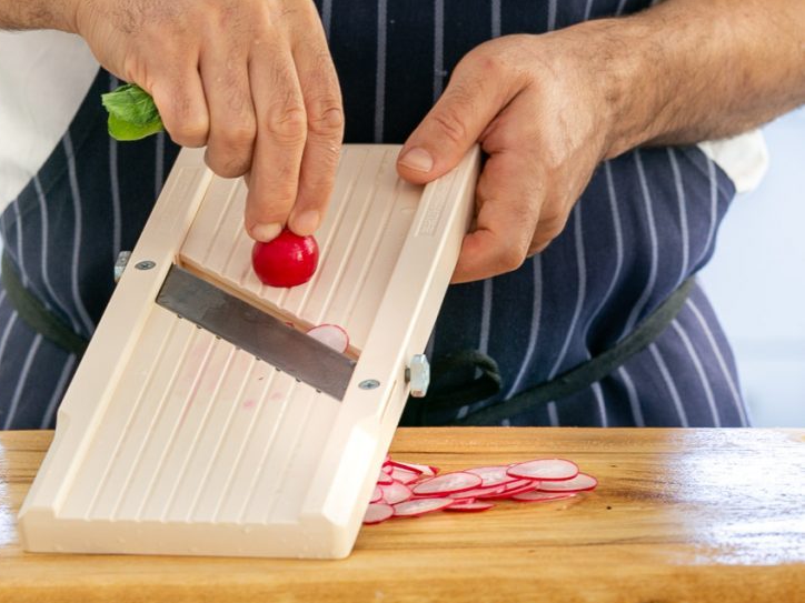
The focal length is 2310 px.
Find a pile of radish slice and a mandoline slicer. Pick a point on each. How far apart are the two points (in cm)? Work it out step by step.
Pile of radish slice: at (471, 488), depth ≈ 102.5 cm
Mandoline slicer: at (248, 374), depth ≈ 101.8 cm
Offset in the image plane ≈ 11.1 cm
Depth offset = 102.5 − 101.8 = 0.7 cm
Straight-line distance = √(offset in the image plane² + depth offset²) = √(11.1² + 0.7²) = 11.1 cm
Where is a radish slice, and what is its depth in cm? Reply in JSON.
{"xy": [545, 470], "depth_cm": 103.6}
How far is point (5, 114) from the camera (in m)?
1.217
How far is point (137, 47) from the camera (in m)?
1.013
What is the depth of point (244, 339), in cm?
103.5
